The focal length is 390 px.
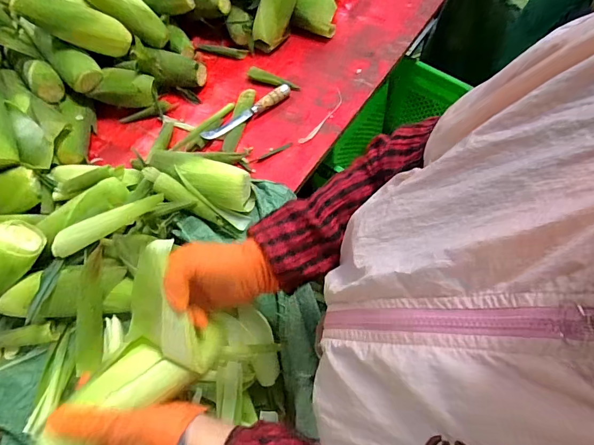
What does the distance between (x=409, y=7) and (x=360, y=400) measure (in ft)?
2.96

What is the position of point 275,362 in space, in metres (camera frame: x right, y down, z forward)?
(-0.038, 0.249, 0.698)

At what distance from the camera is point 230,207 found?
659mm

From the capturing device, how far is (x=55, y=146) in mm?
694

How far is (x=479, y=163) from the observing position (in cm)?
24.6

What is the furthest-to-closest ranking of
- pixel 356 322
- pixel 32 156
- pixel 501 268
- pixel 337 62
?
1. pixel 337 62
2. pixel 32 156
3. pixel 356 322
4. pixel 501 268

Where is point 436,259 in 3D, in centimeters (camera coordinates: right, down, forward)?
(8.4, 2.2, 23.7)

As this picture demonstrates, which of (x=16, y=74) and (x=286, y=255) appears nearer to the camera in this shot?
(x=286, y=255)

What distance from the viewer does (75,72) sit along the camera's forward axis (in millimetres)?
739

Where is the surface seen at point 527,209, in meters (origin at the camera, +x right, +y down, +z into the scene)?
(0.126, -0.007, 0.214)

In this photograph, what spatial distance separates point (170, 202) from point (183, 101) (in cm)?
29.2

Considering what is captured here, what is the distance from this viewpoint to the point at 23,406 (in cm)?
54.8

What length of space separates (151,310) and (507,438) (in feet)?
1.02

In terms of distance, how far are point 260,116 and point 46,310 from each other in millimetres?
499

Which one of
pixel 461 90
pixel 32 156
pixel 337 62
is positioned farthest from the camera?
pixel 461 90

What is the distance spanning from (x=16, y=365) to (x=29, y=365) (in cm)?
1.7

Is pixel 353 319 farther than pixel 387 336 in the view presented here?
Yes

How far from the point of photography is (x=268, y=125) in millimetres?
778

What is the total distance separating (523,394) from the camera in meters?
0.19

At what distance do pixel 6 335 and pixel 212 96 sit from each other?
559 mm

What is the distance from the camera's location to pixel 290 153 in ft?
2.45

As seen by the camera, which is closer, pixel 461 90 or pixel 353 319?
pixel 353 319

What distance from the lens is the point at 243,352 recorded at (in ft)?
2.25
